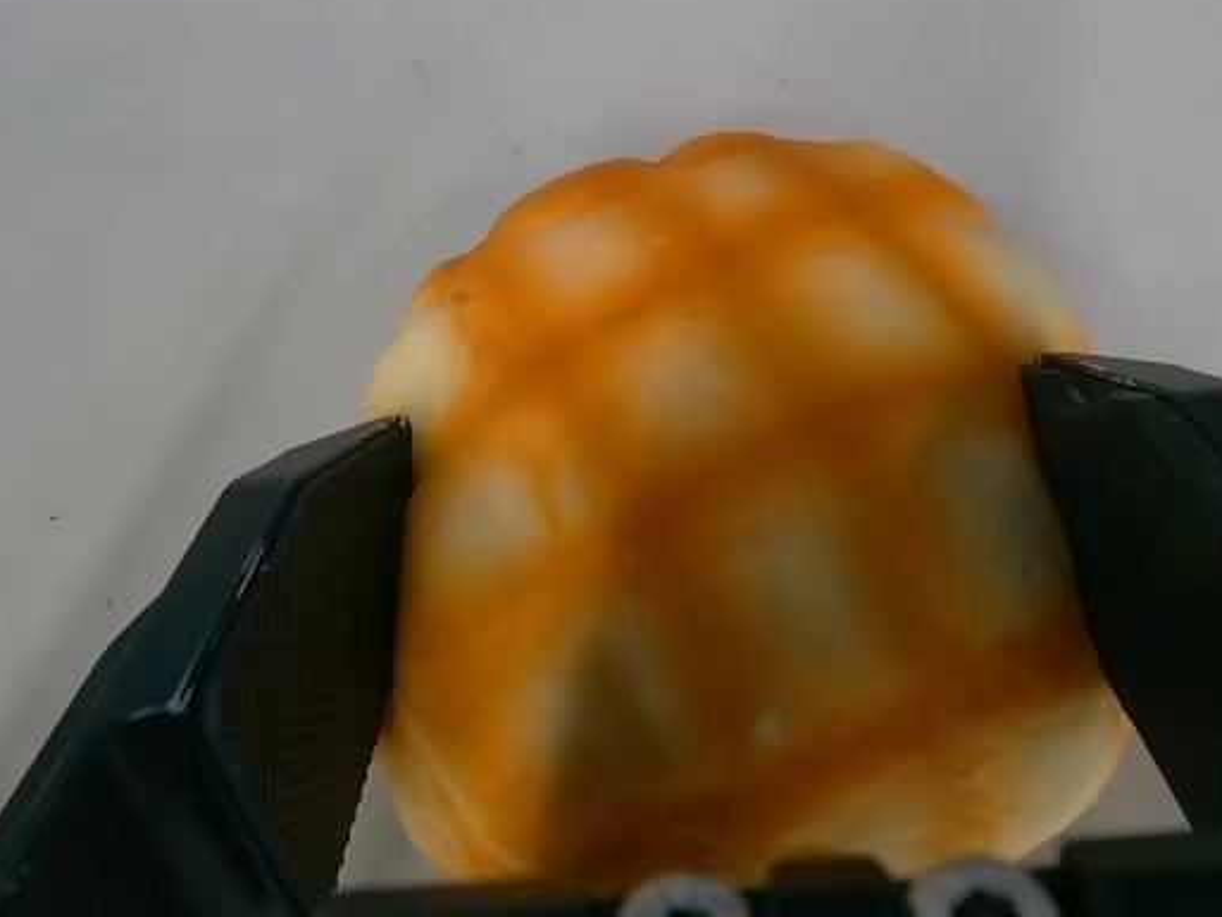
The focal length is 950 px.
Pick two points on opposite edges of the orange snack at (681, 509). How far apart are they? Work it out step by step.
True span ≈ 5.8 cm
Edges: (411, 523), (1043, 492)
Span in pixels = √((1043 - 411)² + (523 - 492)²) = 633 px
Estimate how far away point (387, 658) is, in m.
0.087
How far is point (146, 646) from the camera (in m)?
0.062
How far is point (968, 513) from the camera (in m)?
0.081
